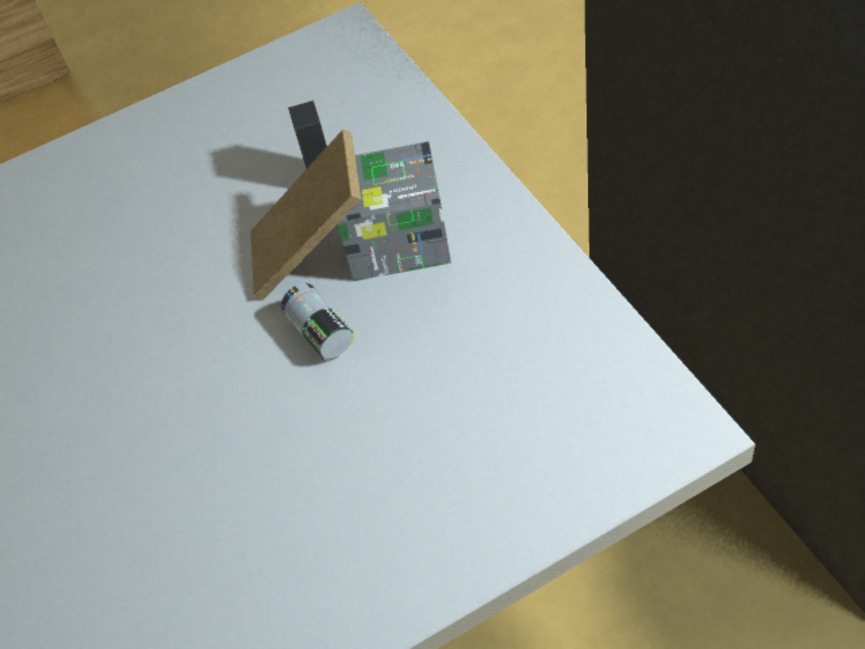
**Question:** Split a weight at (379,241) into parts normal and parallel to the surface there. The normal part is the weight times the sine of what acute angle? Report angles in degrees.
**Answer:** Around 0°

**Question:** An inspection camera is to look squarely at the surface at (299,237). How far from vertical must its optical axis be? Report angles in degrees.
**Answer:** Around 44°

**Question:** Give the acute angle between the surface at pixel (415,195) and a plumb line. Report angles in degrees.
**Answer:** Around 90°

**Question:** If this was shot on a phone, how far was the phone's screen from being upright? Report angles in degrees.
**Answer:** Around 53°

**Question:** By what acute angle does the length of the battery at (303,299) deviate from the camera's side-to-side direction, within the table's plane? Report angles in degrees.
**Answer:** Around 54°

